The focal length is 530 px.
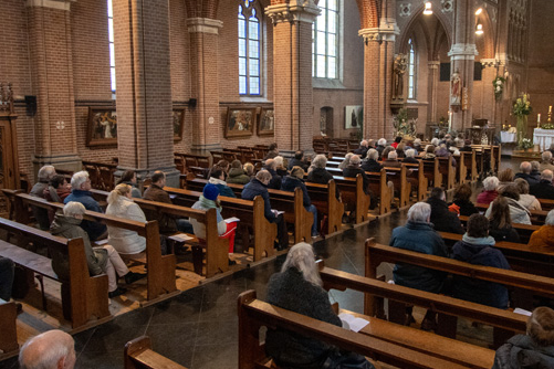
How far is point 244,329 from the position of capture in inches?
139

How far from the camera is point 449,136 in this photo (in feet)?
56.8

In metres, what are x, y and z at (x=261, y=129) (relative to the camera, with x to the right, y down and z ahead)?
(-0.52, -2.02, 19.43)

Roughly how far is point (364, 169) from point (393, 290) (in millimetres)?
6940

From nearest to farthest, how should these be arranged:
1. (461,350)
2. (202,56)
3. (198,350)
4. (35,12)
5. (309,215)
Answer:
1. (461,350)
2. (198,350)
3. (309,215)
4. (35,12)
5. (202,56)

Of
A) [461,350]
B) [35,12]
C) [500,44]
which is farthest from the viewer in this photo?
[500,44]

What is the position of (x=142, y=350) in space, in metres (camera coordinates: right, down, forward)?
(-0.71, 0.89, 2.92)

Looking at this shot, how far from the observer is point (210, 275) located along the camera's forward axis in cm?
692

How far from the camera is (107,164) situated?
14325 mm

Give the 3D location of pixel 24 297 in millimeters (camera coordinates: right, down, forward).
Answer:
(-2879, 1300, 6381)

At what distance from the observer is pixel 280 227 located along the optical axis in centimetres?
822

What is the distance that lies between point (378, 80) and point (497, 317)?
1533 cm

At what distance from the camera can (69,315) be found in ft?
18.3

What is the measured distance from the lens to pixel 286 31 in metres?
14.3

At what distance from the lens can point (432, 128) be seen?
2788cm

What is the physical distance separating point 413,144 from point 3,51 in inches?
439

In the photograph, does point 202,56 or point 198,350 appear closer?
point 198,350

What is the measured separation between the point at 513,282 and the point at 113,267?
430 centimetres

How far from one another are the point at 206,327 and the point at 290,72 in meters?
10.3

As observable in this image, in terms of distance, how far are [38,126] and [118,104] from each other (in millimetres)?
3888

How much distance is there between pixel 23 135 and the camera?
1335 cm

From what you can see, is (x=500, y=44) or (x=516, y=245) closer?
(x=516, y=245)

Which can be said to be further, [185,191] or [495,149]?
[495,149]
